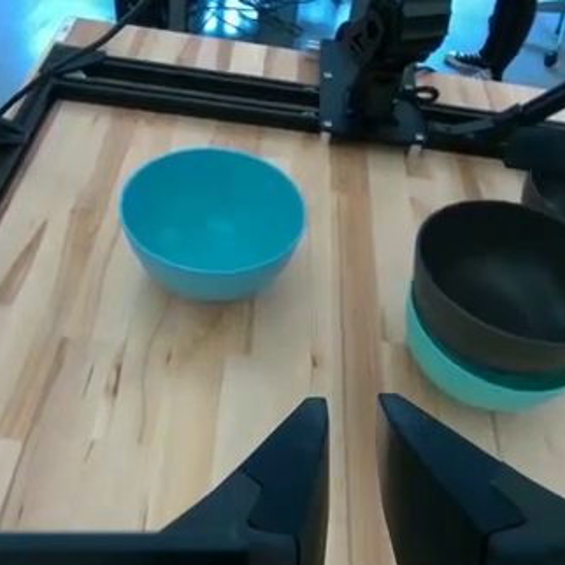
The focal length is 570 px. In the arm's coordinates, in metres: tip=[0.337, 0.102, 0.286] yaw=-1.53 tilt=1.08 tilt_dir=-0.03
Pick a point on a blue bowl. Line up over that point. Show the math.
Blue bowl: at (213, 221)
Where the gripper would land: below the image
Offset right in the image: about -0.058 m
Offset up in the image: about 0.361 m
Image right, in the arm's axes = (cos(yaw), sin(yaw)) = (cos(-1.53), sin(-1.53)) = (0.041, -0.999)
Image up, in the arm's axes = (-sin(yaw), cos(yaw)) = (0.999, 0.041)
Move = offset right * image right + offset up * image up = -0.058 * (0.041, -0.999) + 0.361 * (0.999, 0.041) = (0.358, 0.073) m
Target = tip + move = (0.337, 0.102) + (0.358, 0.073) = (0.695, 0.175) m
Length of the move = sqrt(0.358^2 + 0.073^2) = 0.365 m
Lined up before the move (within 0.02 m)? 0.365 >= 0.02, so no
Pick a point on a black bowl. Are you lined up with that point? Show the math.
Black bowl: at (522, 278)
Where the gripper would land: below the image
Offset right in the image: about 0.198 m
Offset up in the image: about 0.272 m
Image right, in the arm's axes = (cos(yaw), sin(yaw)) = (cos(-1.53), sin(-1.53)) = (0.041, -0.999)
Image up, in the arm's axes = (-sin(yaw), cos(yaw)) = (0.999, 0.041)
Move = offset right * image right + offset up * image up = 0.198 * (0.041, -0.999) + 0.272 * (0.999, 0.041) = (0.280, -0.187) m
Target = tip + move = (0.337, 0.102) + (0.280, -0.187) = (0.617, -0.085) m
Length of the move = sqrt(0.280^2 + (-0.187)^2) = 0.337 m
Lined up (within 0.02 m)? 0.337 >= 0.02, so no
